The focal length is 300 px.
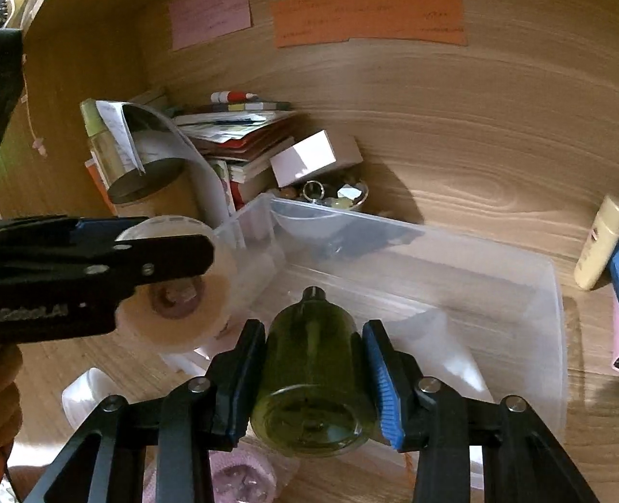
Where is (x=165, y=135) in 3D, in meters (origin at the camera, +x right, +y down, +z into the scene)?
(-0.144, -0.117, 0.257)

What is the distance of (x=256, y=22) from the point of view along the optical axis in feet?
0.878

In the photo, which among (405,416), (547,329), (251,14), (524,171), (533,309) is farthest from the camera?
(251,14)

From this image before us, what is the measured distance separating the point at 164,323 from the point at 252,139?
20.3 cm

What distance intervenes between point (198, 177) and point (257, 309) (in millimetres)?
153

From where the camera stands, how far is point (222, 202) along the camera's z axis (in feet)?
1.008

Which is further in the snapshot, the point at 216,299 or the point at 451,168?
the point at 451,168

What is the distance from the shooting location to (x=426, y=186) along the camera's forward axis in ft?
0.996

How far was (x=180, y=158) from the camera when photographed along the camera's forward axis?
290 mm

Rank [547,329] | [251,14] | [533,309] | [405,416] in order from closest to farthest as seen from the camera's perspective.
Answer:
[405,416], [547,329], [533,309], [251,14]

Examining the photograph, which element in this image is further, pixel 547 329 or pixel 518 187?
pixel 518 187

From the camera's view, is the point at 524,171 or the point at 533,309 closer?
the point at 533,309

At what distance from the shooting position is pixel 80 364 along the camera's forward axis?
0.715 feet

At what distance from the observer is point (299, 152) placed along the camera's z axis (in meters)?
0.275

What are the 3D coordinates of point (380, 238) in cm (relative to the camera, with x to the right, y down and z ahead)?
(5.6, -1.0, 22.9)

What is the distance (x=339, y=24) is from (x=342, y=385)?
31.2cm

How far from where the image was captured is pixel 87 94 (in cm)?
29.6

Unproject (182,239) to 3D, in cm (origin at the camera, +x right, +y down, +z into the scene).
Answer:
(-5.2, -0.5, 11.3)

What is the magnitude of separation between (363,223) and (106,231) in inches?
7.13

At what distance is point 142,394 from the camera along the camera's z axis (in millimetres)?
195

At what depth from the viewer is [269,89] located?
319 mm

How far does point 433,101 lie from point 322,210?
0.520 ft

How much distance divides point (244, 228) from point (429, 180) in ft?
0.657
